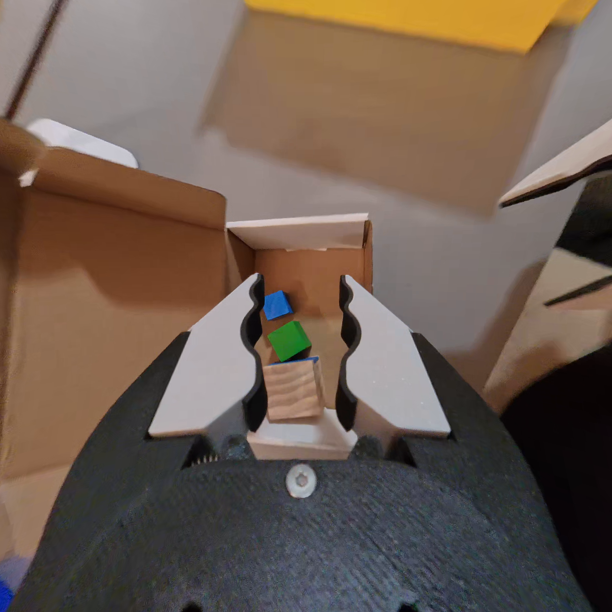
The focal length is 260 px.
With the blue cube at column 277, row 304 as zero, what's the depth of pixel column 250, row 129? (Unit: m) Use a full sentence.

Relative to the camera, pixel column 250, row 129 is deeper than the blue cube at column 277, row 304 by 0.039m.

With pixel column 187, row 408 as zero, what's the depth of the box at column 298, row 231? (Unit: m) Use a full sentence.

Relative to the camera, the box at column 298, row 231 is deeper than pixel column 187, row 408 by 0.127m.

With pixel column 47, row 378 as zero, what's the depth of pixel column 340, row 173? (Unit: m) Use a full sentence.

Relative to the camera, pixel column 340, row 173 is deeper than pixel column 47, row 378 by 0.104m.

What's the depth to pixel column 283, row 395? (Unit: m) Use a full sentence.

From where the picture was taken, pixel column 283, row 395 is about 0.188m away.

